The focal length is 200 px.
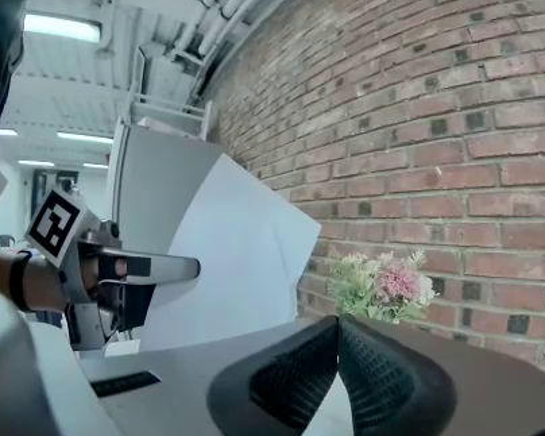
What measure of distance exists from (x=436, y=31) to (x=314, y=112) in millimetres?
465

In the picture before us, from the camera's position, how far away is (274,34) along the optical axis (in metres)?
1.03

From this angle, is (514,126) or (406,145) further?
(406,145)

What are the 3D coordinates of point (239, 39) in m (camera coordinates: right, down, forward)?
(-0.413, -1.610, 1.597)

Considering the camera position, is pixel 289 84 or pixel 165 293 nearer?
pixel 165 293

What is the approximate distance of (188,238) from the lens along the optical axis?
10.13 inches

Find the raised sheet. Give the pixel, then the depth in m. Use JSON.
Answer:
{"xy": [227, 259], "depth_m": 0.262}

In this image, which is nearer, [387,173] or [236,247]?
[236,247]

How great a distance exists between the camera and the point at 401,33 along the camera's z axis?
39.0 cm

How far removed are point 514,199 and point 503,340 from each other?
29.1cm

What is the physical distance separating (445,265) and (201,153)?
1.13 m

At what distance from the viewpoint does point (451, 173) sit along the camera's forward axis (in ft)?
1.02

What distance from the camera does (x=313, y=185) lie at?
0.66 meters

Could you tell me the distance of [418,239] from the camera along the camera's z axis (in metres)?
0.37

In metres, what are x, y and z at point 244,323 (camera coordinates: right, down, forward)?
(-0.040, 0.131, 0.253)

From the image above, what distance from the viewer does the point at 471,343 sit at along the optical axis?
253 mm

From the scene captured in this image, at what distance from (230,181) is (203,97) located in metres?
2.55

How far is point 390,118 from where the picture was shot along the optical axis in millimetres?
432
